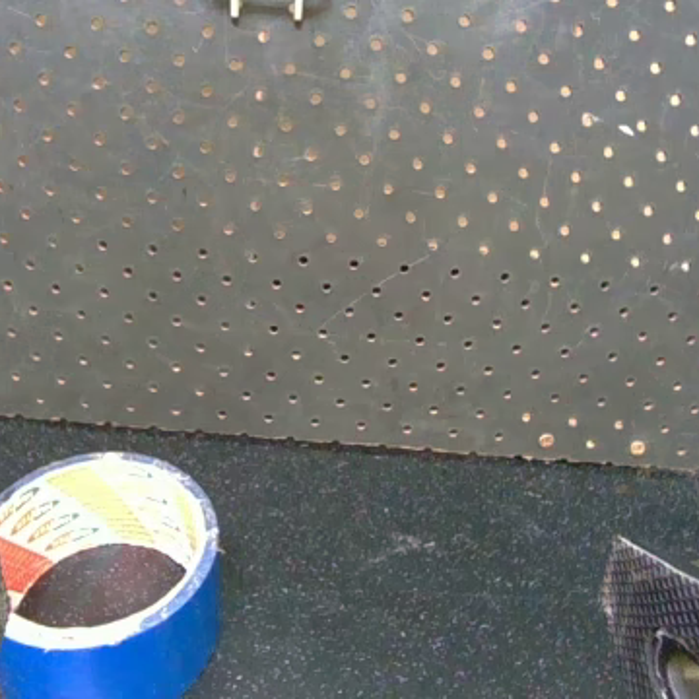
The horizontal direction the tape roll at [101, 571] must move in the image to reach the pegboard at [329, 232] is right.
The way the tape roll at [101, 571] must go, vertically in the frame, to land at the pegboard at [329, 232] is up.
